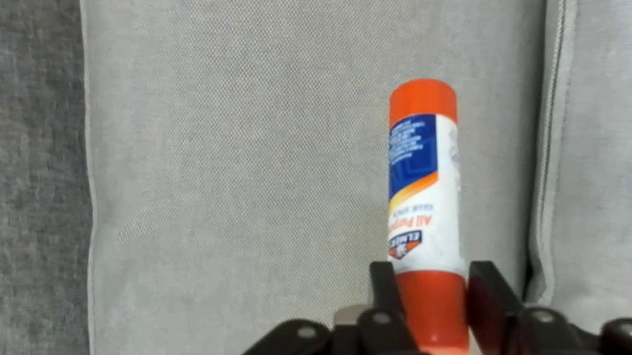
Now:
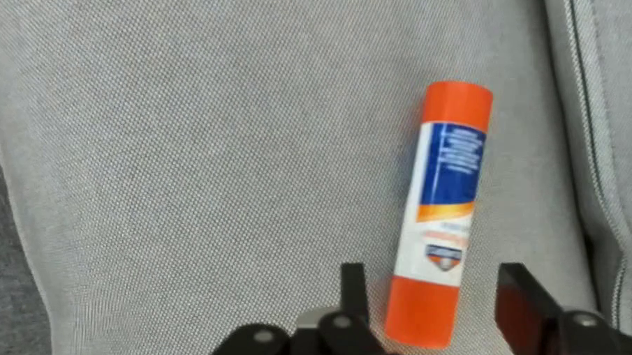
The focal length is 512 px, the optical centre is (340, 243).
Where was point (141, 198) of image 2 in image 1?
[193, 156]
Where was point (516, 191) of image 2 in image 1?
[477, 218]
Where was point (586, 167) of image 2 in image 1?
[537, 214]
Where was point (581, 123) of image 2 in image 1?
[541, 180]
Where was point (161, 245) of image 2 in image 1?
[199, 194]
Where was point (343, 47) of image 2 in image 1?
[371, 80]
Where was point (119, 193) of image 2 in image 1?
[178, 148]
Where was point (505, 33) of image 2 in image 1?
[504, 93]
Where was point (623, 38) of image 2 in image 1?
[582, 130]
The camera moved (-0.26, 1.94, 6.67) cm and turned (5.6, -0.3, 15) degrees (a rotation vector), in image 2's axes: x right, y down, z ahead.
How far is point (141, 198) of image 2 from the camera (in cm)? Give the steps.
Same point in image 1: (193, 156)
Lens distortion: small
Corrected for the turn = (193, 156) rotated by (-5.6, 0.3, -15) degrees = (186, 246)
Parallax in y = 246 - 198 = 48 px
Pixels from centre = 246 - 243 = 3 px
Depth = (focal length * move down - pixels from centre * move ahead) / parallax = (512 * 1.94 - 3 * 6.67) / 48 = (993.28 - 20.01) / 48 = 973.27 / 48 = 20.3 cm
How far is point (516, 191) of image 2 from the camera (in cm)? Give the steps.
Same point in image 1: (477, 218)
Lens distortion: small
Corrected for the turn = (477, 218) rotated by (-5.6, 0.3, -15) degrees = (475, 233)
Parallax in y = 233 - 191 = 42 px
Pixels from centre = 233 - 243 = -10 px
Depth = (focal length * move down - pixels from centre * move ahead) / parallax = (512 * 1.94 - (-10) * 6.67) / 42 = (993.28 - (-66.7)) / 42 = 1059.98 / 42 = 25.2 cm
